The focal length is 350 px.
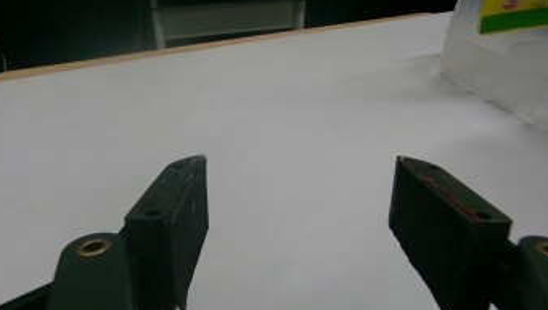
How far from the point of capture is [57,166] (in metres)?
0.276

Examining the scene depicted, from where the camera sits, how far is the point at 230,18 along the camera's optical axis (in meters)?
1.775

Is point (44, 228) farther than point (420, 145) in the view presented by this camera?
No

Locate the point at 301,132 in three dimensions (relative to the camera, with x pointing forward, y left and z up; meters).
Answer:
(0.328, -0.025, 0.021)

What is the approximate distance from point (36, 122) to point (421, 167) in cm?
35.1

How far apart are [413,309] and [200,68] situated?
35.3 centimetres

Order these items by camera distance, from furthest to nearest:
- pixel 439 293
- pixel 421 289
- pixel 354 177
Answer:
pixel 354 177 > pixel 421 289 > pixel 439 293

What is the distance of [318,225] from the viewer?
239 millimetres

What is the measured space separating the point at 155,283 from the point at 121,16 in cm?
181.1

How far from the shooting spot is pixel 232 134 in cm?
32.2

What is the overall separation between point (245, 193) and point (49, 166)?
6.37 inches

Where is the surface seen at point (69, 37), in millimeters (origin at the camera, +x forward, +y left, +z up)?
(1588, 940, 540)

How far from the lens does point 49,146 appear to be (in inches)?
11.60

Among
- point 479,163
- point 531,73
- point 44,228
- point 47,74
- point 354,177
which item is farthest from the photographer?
point 47,74

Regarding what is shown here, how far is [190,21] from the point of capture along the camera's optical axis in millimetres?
1713

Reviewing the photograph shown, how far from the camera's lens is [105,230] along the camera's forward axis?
0.743 feet

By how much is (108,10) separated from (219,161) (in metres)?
1.611

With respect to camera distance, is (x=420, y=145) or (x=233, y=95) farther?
(x=233, y=95)

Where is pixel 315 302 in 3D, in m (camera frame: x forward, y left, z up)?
(0.194, -0.023, -0.083)

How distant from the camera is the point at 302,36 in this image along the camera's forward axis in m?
0.541

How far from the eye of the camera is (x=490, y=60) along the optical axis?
0.374 metres

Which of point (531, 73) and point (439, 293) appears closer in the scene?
point (439, 293)

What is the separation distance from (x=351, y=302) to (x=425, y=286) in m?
0.047
